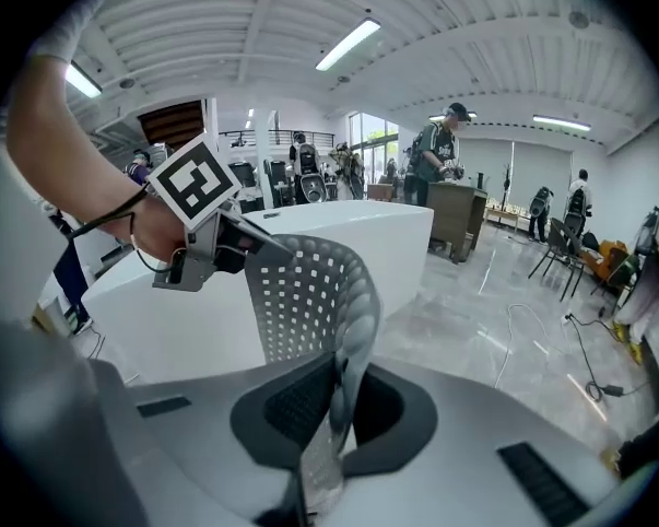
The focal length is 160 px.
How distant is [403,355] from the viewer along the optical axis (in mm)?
644

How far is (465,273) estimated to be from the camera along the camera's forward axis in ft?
4.069

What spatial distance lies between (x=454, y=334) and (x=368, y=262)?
0.631 m

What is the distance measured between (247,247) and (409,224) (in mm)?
696

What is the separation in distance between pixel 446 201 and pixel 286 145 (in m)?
8.544

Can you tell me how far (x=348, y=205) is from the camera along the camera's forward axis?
123.1 centimetres

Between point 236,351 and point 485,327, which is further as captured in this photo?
point 485,327

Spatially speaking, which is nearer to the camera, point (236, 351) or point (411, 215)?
point (236, 351)

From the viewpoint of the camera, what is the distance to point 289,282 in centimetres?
23.1

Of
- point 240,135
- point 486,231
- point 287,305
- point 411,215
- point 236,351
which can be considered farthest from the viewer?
point 240,135

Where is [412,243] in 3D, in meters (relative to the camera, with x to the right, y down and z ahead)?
(0.409, -0.102, 0.762)

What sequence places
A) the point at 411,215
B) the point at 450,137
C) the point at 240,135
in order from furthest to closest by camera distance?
the point at 240,135 > the point at 450,137 > the point at 411,215

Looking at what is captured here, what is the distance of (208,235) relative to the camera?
0.141 m

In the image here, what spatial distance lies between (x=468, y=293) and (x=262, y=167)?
11.231 ft

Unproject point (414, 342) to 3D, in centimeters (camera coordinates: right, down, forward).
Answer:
(41.3, 38.4, 69.9)

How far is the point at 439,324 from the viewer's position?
2.557 ft

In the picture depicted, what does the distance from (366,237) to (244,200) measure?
250.6 centimetres

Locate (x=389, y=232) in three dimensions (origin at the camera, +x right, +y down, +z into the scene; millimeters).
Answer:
(239, -126, 634)

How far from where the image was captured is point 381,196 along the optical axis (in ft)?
13.163

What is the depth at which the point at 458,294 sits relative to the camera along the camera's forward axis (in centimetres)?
99.2

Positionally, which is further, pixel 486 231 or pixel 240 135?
pixel 240 135

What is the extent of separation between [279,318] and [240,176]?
3.497m

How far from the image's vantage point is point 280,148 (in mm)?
7130
